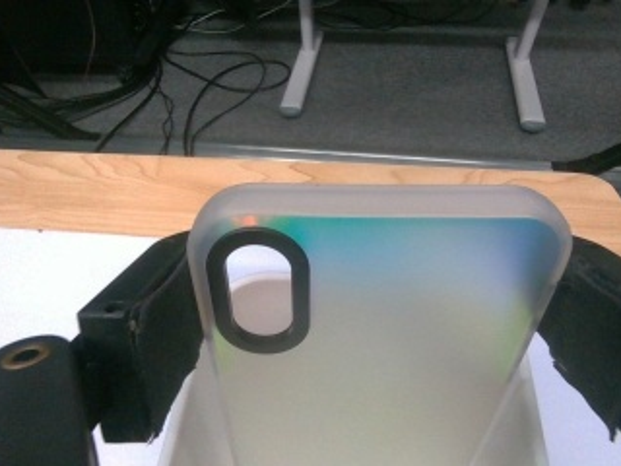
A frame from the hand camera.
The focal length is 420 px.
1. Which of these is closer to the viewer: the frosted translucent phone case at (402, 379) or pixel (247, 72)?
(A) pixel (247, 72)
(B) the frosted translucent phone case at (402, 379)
B
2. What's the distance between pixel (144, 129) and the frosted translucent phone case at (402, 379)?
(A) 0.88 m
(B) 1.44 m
B
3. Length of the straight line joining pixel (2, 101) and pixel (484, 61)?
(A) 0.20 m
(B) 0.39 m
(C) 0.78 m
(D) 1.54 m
D
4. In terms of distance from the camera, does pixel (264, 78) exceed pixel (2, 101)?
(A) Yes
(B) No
A
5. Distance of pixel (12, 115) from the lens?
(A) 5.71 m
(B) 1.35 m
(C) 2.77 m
B
